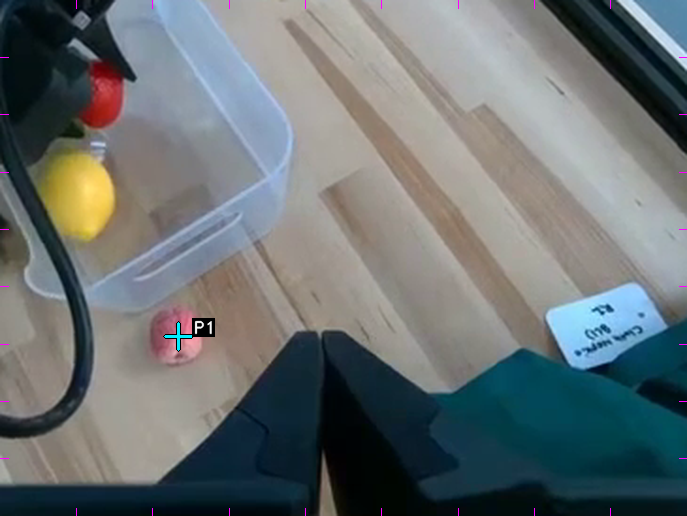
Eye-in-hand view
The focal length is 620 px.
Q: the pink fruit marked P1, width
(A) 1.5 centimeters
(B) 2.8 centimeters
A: B
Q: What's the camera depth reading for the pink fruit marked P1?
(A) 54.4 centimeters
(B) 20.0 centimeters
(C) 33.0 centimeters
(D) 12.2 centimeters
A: C
